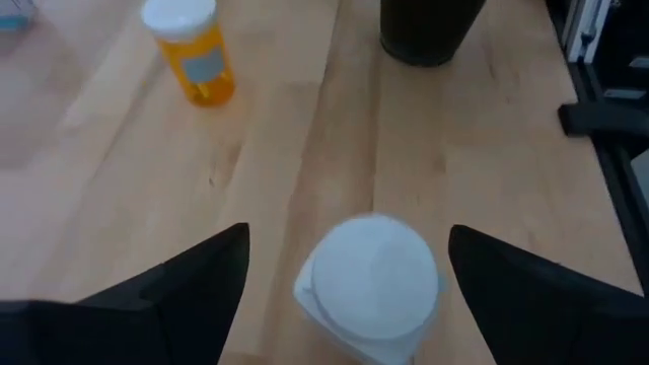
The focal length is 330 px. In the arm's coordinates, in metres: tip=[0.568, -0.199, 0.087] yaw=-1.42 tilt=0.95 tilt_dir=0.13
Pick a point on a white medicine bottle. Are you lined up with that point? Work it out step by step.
White medicine bottle: at (374, 279)
Going straight down, the gripper lands at: (356, 242)
Error right in the picture ≈ 0.005 m
Error up in the picture ≈ -0.013 m
Picture right, in the arm's axes = (cos(yaw), sin(yaw)) = (cos(-1.42), sin(-1.42)) = (0.150, -0.989)
Picture up, in the arm's axes = (-sin(yaw), cos(yaw)) = (0.989, 0.150)
Move = error right * picture right + error up * picture up = 0.005 * (0.150, -0.989) + (-0.013) * (0.989, 0.150) = (-0.012, -0.007) m
Goal = tip + move = (0.568, -0.199) + (-0.012, -0.007) = (0.556, -0.206) m
Distance to move = sqrt((-0.012)^2 + (-0.007)^2) = 0.014 m
Lined up (within 0.02 m)? 0.014 < 0.02, so yes
